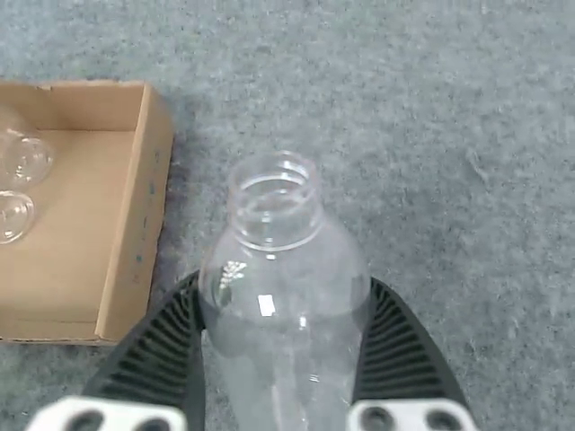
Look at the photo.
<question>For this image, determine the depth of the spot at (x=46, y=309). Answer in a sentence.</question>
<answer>Its depth is about 0.257 m.</answer>
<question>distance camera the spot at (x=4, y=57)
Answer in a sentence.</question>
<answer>It's 0.346 m away.</answer>
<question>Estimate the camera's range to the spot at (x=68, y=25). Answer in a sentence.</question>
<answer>I'd say 0.359 m.</answer>
